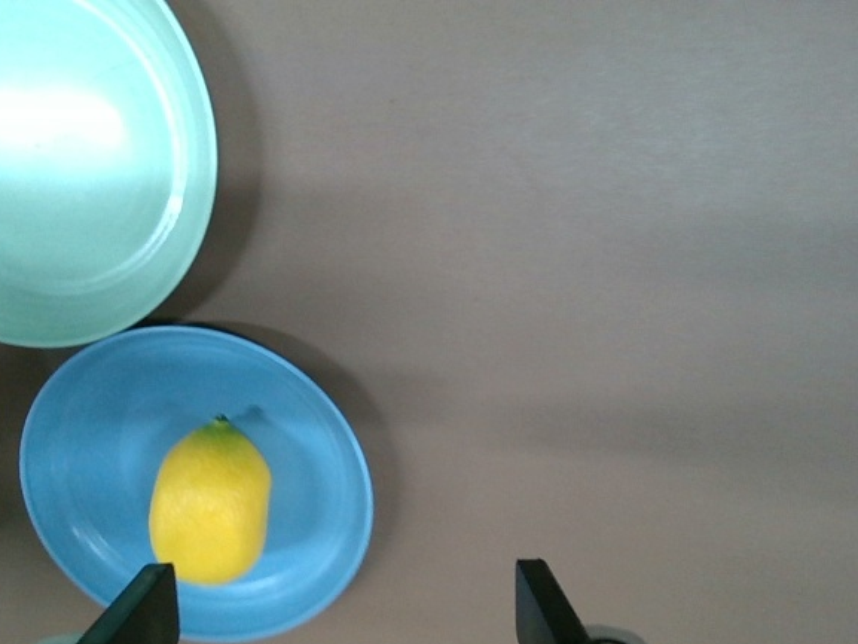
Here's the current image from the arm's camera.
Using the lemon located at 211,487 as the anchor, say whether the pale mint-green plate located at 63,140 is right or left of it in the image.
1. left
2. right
1
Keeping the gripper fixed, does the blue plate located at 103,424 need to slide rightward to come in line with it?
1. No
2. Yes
2
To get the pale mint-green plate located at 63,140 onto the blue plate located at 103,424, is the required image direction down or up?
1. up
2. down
2
